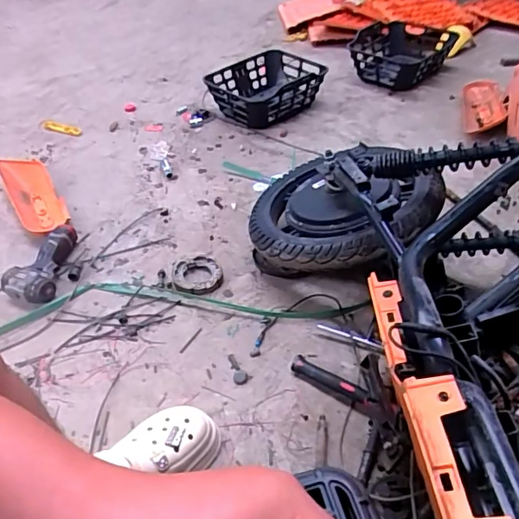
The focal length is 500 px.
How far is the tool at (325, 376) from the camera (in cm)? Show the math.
Edge pixels: (292, 360), (368, 401)
Real span across the line of sight ≈ 14.6 cm
Apparent span = √((368 − 292)² + (401 − 360)²) = 86 px
Depth = focal length × real span ÷ apparent span = 500 × 14.6 ÷ 86 = 84.9 cm
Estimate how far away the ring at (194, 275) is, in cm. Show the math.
Edge pixels: (171, 275), (223, 276)
Real span across the line of sight ≈ 11.1 cm
Apparent span = √((223 − 171)² + (276 − 275)²) = 52 px
Depth = focal length × real span ÷ apparent span = 500 × 11.1 ÷ 52 = 106.7 cm
